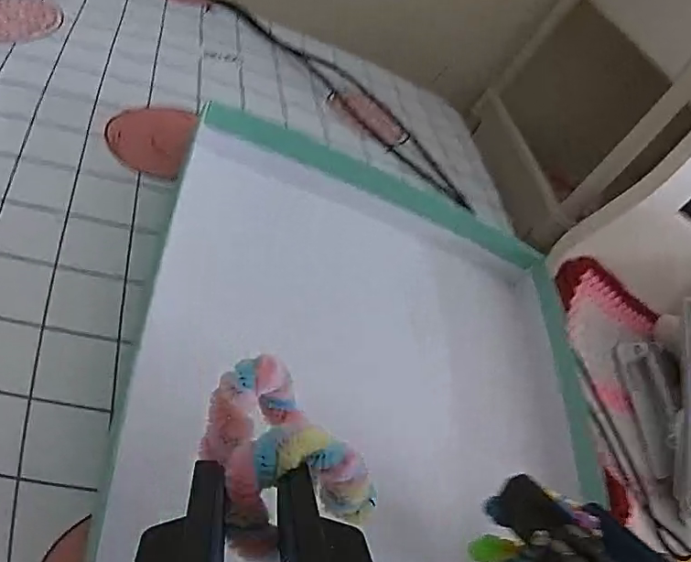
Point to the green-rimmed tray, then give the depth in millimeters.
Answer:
(339, 168), 302 millimeters

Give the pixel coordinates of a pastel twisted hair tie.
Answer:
[284,438]

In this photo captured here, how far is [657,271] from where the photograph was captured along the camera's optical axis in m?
0.416

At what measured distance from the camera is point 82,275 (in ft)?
0.667

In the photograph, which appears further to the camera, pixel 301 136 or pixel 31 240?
pixel 301 136

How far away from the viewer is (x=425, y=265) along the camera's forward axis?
0.322 meters

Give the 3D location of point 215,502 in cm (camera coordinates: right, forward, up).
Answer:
(-2.2, 9.2, -3.9)

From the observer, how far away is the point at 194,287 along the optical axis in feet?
0.738

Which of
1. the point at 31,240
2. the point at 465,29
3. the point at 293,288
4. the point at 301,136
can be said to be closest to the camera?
the point at 31,240

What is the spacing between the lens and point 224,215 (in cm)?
26.0

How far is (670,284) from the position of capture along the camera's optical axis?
0.433 metres

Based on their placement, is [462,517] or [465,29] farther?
[465,29]

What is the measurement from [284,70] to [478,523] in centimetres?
32.2

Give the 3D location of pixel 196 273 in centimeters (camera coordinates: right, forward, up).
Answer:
(-6.2, 23.0, 0.4)

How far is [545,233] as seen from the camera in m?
0.477

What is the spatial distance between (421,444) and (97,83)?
0.831 feet

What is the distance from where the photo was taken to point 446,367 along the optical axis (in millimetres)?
279

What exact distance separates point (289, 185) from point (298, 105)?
0.314 ft

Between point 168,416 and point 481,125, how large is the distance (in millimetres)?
521
